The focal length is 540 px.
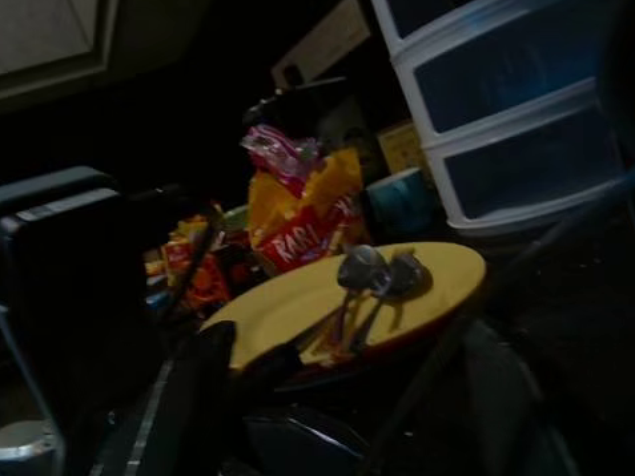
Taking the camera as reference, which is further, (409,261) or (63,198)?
(409,261)

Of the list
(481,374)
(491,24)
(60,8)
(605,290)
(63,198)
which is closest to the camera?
(481,374)

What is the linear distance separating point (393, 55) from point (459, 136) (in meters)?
0.112

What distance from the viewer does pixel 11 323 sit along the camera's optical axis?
0.575ft

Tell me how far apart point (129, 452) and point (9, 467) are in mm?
213

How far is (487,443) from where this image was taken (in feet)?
0.307

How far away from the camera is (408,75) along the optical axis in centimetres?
58.3

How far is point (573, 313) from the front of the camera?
0.333m

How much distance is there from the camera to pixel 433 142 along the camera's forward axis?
0.590 meters

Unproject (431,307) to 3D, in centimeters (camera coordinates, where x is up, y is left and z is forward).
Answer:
(-4.7, -7.8, 36.7)

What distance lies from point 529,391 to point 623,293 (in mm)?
298

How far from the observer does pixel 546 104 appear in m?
0.515

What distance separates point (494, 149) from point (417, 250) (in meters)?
0.158

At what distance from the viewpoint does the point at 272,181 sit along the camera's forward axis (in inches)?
26.22

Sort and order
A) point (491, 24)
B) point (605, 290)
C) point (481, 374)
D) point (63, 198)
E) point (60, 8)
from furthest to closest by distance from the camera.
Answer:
point (60, 8) → point (491, 24) → point (605, 290) → point (63, 198) → point (481, 374)

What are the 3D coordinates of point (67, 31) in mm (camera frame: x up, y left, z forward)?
(429, 519, 1116)

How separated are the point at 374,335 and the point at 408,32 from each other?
1.175 ft

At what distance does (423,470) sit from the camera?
239 mm

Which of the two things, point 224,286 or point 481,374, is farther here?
point 224,286

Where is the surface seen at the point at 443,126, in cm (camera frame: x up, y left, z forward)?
(11.9, -13.5, 58.3)

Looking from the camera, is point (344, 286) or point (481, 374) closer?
point (481, 374)

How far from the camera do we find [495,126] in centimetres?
54.6

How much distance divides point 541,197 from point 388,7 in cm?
25.0
